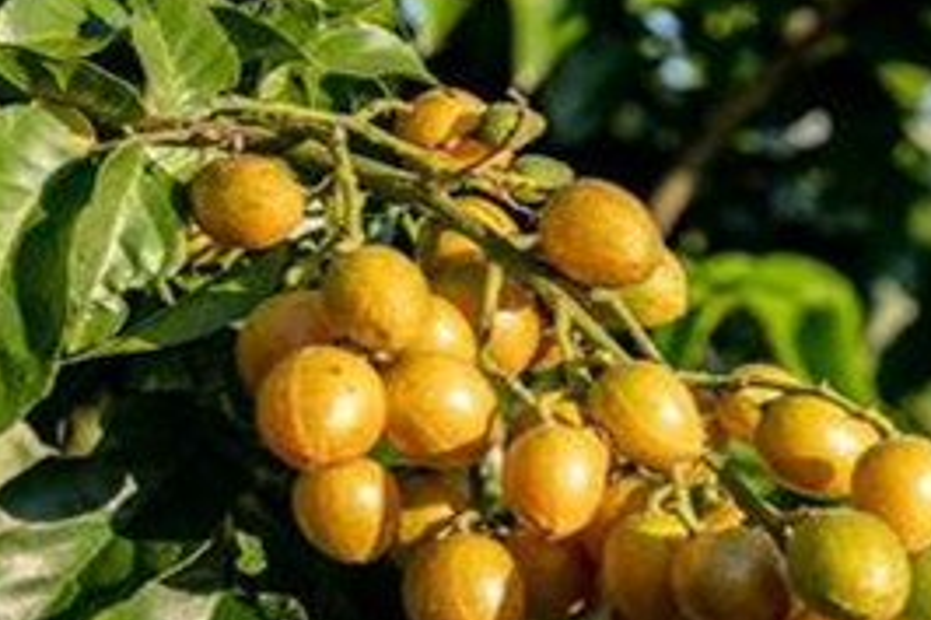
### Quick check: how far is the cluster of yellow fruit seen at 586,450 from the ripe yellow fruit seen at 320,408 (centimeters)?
4.2

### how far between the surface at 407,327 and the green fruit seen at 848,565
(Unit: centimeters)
7.9

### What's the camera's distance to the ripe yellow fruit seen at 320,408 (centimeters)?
69.5

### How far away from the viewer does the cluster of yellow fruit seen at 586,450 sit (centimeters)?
69.7

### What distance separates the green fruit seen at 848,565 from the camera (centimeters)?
67.7

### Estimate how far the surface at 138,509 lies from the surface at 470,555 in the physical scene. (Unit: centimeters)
7.6

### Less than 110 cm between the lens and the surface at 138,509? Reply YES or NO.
YES

